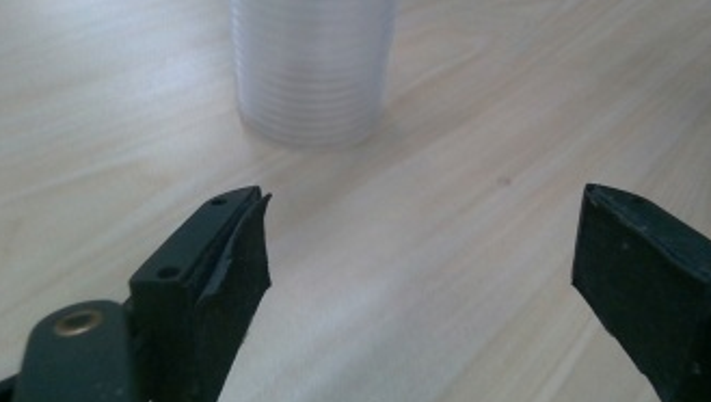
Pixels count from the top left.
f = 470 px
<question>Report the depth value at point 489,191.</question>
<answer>~21.2 cm</answer>
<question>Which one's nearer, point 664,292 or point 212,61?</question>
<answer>Point 664,292</answer>
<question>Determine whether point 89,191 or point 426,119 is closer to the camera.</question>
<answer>Point 89,191</answer>
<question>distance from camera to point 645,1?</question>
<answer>~36.6 cm</answer>
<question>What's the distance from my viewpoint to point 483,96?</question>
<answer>~25.8 cm</answer>
